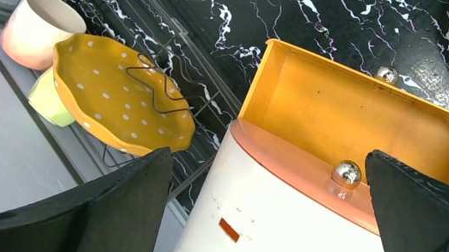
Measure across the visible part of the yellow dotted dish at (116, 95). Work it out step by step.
True span ≈ 18.5 cm
Opposite edges: (54, 53), (190, 143)
Span in pixels = √((190 - 54)² + (143 - 53)²) = 163 px
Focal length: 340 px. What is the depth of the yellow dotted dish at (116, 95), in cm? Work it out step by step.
Distance from the camera = focal length × true span / span in pixels = 340 × 18.5 / 163 = 38.6 cm
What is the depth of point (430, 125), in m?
0.340
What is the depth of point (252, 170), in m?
0.240
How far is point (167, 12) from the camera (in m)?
0.486
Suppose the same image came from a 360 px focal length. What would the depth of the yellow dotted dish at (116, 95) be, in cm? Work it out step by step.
Distance from the camera = focal length × true span / span in pixels = 360 × 18.5 / 163 = 40.9 cm
